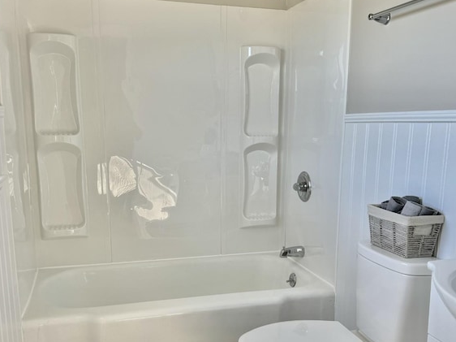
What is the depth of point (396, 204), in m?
1.90
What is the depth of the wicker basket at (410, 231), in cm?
177.7
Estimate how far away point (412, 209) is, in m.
1.78
